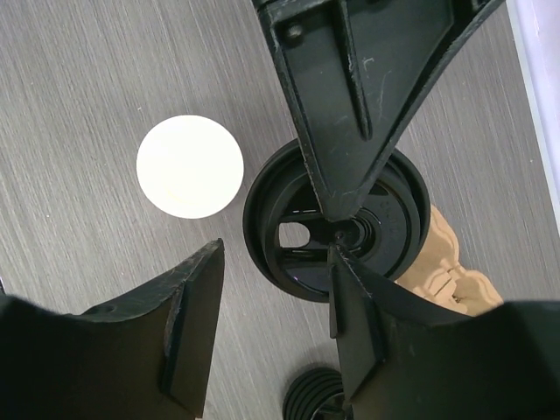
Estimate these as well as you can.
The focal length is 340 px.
Input: How far is point (54, 69) from me, looking through this camera? Measure in centimetres.
Output: 34.5cm
Input: Okay, how far behind point (454, 38) does point (333, 191) sit? Measure in centimetres.
Output: 2.7cm
Input: Distance of point (351, 262) from the lens? Measure in centimetres.
Output: 11.5cm
